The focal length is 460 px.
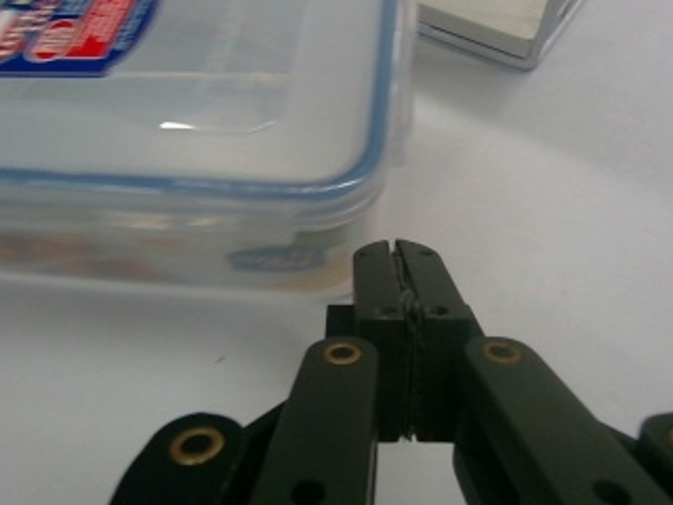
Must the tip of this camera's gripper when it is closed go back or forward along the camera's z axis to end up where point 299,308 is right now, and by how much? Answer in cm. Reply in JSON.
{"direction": "forward", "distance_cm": 5.4}

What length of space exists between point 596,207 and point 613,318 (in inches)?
1.82

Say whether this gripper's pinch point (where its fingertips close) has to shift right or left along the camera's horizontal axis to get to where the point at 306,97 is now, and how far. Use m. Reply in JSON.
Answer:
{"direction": "left", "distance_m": 0.021}

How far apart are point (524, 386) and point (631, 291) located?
12.3 centimetres

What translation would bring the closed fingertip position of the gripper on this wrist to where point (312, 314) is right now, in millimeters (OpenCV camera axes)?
(-21, 16, 52)

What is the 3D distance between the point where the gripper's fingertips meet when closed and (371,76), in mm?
55

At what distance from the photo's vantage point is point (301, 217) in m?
0.109

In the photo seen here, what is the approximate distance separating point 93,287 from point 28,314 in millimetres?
25

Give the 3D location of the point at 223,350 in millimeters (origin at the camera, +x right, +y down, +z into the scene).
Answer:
(-39, 34, 161)

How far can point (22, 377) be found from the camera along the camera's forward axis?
0.163 metres

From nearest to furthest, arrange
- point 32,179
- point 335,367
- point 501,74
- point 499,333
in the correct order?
point 335,367, point 32,179, point 499,333, point 501,74

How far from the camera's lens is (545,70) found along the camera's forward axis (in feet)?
0.692

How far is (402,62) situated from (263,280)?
8.5 centimetres

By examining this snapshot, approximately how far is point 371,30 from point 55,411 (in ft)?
0.523

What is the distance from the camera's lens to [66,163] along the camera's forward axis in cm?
11.6

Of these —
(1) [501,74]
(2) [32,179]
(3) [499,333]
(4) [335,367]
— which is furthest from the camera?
(1) [501,74]

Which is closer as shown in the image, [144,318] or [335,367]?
[335,367]

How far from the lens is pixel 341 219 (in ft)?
0.364

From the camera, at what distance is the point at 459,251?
17.1 cm

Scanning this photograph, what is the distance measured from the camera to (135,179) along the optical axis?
11.3cm

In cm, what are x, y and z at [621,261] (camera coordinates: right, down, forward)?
(10.4, 0.3, 16.3)

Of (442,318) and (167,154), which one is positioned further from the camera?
(167,154)

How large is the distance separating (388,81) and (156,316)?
116mm

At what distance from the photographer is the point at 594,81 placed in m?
0.205

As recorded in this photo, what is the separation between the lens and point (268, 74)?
0.126 m

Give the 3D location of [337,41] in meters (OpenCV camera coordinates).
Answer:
(0.000, -0.061, 0.131)

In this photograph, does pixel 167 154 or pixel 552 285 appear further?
pixel 552 285
